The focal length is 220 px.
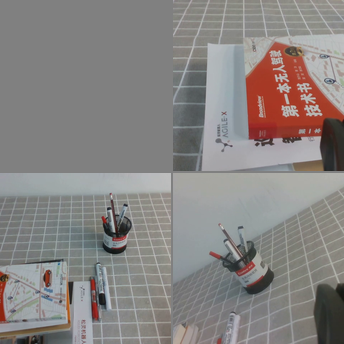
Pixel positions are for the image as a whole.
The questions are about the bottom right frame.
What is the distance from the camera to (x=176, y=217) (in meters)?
0.83

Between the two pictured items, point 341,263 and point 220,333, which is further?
point 220,333

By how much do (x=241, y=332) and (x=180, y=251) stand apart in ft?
1.91

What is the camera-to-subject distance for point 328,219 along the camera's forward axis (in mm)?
612

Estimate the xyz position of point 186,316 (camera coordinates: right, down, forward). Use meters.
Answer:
(-0.224, 0.181, 0.665)

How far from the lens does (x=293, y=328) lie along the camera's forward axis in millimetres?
380

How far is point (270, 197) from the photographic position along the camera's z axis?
0.77m

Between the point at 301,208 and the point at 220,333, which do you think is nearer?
the point at 220,333

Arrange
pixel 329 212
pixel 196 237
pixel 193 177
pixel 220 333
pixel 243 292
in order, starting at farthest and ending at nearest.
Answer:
pixel 196 237
pixel 193 177
pixel 329 212
pixel 243 292
pixel 220 333

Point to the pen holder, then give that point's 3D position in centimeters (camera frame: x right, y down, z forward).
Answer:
(251, 274), at (-1.6, 3.8, 50.6)

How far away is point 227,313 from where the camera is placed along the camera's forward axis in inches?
21.37

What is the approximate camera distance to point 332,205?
66.4cm

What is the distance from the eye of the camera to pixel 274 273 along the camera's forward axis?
1.822ft

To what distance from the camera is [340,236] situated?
51.1cm

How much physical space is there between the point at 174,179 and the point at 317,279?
1.983 feet

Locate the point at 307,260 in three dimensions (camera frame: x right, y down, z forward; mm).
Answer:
(115, 6, 514)

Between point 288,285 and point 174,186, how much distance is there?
1.830ft

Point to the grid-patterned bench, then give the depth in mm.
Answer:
[310, 255], 528 mm

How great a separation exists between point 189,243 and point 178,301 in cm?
24.0
